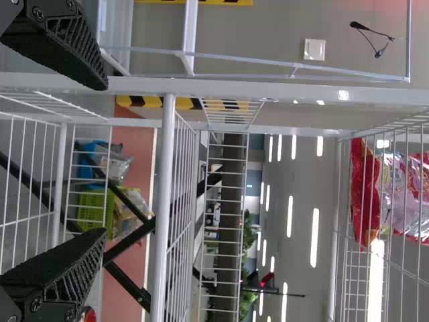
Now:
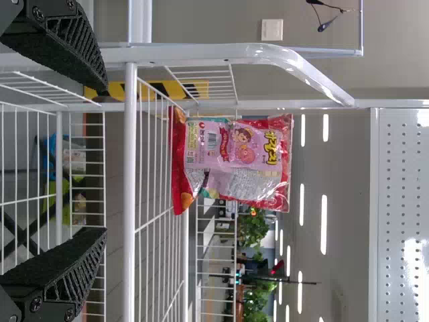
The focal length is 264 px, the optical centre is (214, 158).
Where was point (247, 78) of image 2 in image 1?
hidden
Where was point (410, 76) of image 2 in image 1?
hidden
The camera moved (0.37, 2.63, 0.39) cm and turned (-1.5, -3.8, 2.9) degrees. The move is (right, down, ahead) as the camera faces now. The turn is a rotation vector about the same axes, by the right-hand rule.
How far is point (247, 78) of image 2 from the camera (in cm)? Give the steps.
In image 1: hidden, so can't triangulate
Estimated depth ≈ 149.5 cm
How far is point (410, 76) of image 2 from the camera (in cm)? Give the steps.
In image 1: hidden, so can't triangulate
Estimated depth ≈ 138.4 cm
